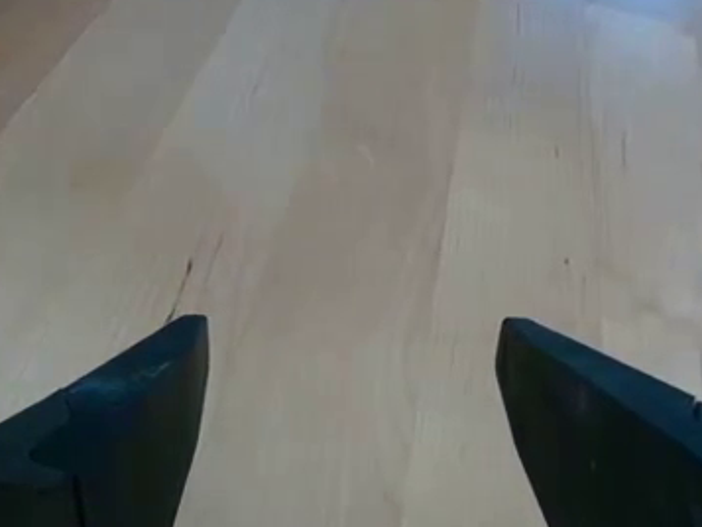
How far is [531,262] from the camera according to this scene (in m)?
0.19

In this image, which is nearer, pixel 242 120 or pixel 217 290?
pixel 217 290

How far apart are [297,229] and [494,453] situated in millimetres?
79

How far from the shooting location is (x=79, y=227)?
173mm

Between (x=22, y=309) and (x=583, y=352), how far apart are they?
0.13 meters

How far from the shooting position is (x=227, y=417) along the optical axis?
0.15 metres

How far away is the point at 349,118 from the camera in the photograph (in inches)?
8.54

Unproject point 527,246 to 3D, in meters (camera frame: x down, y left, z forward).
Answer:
(-0.005, -0.053, 0.197)

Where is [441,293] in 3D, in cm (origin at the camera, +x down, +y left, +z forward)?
(0.8, -2.5, 18.1)

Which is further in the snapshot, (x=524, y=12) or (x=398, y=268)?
(x=524, y=12)

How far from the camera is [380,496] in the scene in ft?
0.48

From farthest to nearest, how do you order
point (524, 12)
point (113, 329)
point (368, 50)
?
point (524, 12) > point (368, 50) > point (113, 329)

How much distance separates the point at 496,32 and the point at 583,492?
0.22m

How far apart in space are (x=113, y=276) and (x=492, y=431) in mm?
105

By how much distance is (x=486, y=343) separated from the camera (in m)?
0.17

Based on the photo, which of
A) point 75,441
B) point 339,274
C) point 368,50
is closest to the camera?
point 75,441

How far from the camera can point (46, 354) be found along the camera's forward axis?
15.0 centimetres

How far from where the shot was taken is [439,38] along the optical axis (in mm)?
252

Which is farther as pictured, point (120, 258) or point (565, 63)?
point (565, 63)

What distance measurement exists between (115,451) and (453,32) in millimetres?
231

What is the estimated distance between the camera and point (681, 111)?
24.8 cm

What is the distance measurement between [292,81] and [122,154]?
0.219 ft

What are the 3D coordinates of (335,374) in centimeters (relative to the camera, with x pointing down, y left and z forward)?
(2.8, 0.4, 16.1)
